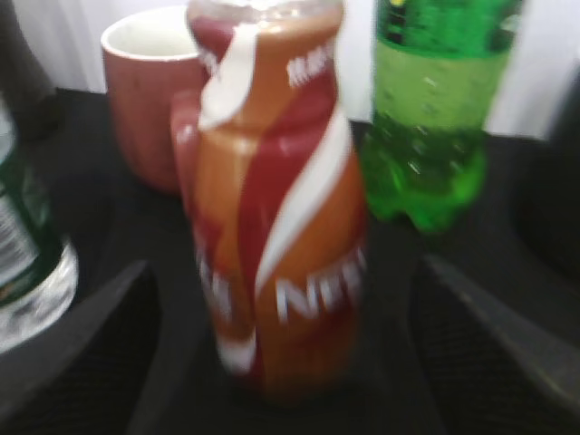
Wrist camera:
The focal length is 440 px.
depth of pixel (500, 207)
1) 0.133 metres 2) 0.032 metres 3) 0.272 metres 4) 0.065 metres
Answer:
3
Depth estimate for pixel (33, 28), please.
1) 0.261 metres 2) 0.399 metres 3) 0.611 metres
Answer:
2
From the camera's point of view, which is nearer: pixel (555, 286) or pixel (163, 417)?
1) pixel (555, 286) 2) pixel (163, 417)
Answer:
2
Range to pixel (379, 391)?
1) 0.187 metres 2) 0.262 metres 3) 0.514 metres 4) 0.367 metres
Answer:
1
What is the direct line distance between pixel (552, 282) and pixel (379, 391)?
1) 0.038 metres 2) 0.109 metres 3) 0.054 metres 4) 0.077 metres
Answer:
2
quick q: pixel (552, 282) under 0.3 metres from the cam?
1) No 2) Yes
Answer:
2
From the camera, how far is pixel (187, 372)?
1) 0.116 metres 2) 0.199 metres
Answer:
2
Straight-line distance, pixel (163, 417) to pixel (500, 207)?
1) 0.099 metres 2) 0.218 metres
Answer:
2
